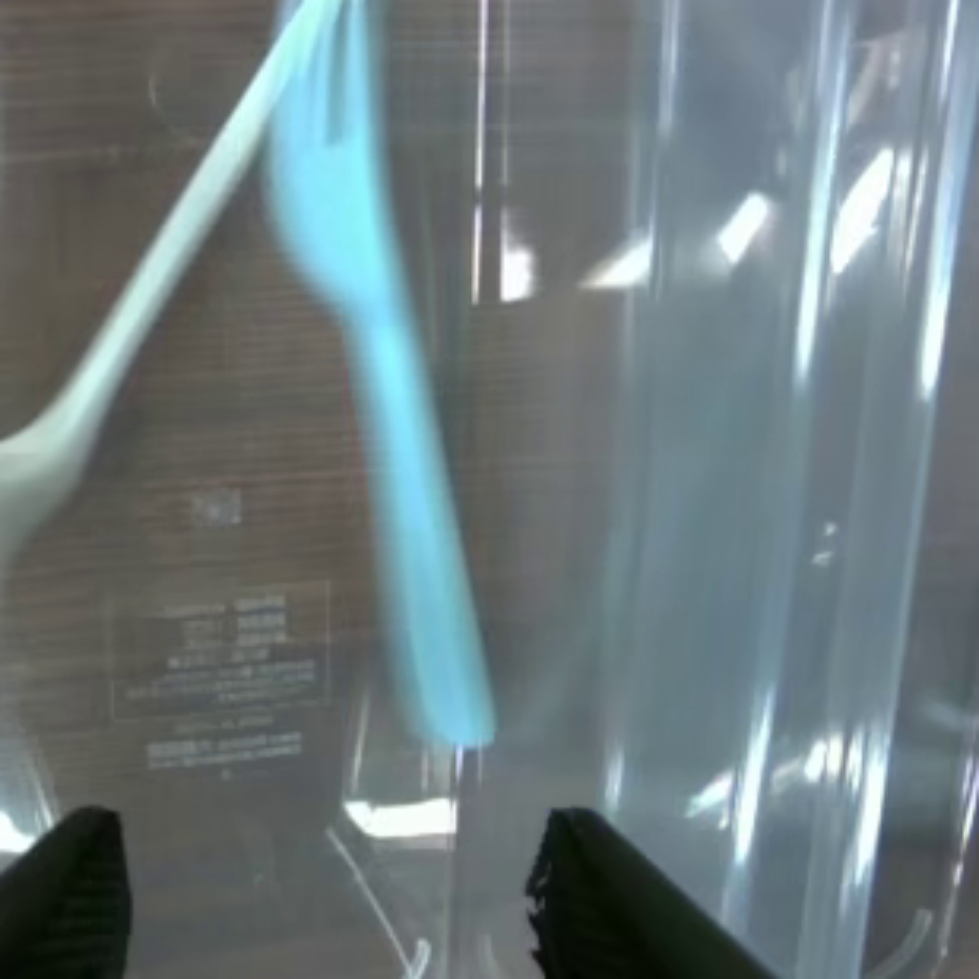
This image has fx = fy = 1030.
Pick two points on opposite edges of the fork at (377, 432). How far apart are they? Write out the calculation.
Physical size ≈ 15.1 cm
Endpoints: (313, 51), (428, 735)
Apparent size = √((428 - 313)² + (735 - 51)²) = 694 px
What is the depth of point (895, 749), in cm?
27.4
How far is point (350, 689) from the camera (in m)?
0.236
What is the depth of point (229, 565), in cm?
22.2
